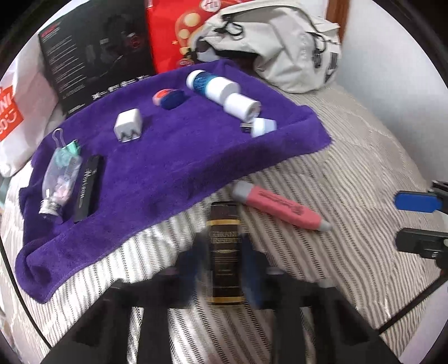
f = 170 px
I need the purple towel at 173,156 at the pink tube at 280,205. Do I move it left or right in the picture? right
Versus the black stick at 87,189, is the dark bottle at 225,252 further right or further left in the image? right
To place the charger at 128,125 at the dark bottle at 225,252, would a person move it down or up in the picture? down
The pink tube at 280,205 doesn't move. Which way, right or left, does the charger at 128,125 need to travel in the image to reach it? right
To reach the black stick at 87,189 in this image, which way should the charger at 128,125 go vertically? down
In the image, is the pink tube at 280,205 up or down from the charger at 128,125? down
